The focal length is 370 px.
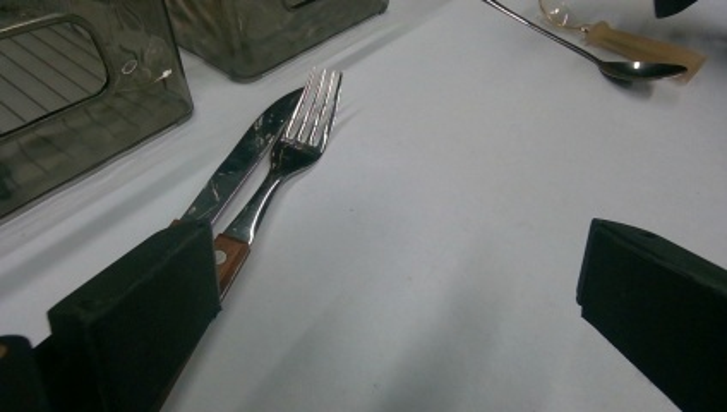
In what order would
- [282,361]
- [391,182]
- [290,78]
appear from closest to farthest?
[282,361]
[391,182]
[290,78]

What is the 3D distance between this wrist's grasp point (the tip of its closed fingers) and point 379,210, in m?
0.06

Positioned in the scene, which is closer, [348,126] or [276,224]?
[276,224]

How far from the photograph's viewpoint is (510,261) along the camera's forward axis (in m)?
0.16

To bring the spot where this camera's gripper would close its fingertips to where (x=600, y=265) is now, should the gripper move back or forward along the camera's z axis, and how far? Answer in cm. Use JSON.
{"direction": "back", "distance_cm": 3.1}

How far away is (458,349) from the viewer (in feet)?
0.44

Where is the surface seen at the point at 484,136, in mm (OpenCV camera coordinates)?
(68, -39, 209)

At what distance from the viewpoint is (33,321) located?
12.3 cm

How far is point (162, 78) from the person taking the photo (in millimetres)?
166

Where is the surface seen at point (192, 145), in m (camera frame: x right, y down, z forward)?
(-0.083, -0.030, 0.180)

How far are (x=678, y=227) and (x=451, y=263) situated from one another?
0.12 meters

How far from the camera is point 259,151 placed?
0.18m

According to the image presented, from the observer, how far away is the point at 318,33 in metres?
0.24

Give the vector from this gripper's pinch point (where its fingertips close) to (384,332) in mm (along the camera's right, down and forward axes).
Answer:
(-2, 38, 21)

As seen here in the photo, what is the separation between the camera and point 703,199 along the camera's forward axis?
196 millimetres

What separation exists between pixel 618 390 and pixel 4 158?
0.763ft

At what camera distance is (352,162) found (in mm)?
185

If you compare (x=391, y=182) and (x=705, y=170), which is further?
(x=705, y=170)

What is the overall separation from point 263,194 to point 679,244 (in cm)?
19.6

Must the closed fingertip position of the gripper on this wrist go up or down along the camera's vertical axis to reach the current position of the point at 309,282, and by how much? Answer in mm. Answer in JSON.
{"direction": "down", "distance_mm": 22}

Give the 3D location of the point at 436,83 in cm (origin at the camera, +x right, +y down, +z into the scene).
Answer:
(4.6, -7.8, 23.7)

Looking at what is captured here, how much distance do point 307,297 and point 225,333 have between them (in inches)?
1.20

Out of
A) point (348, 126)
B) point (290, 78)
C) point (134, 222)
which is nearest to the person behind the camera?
point (134, 222)

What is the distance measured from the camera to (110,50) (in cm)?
14.1

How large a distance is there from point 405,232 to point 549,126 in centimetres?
12.6

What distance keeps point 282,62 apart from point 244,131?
6.2 centimetres

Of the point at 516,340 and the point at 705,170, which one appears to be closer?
the point at 516,340
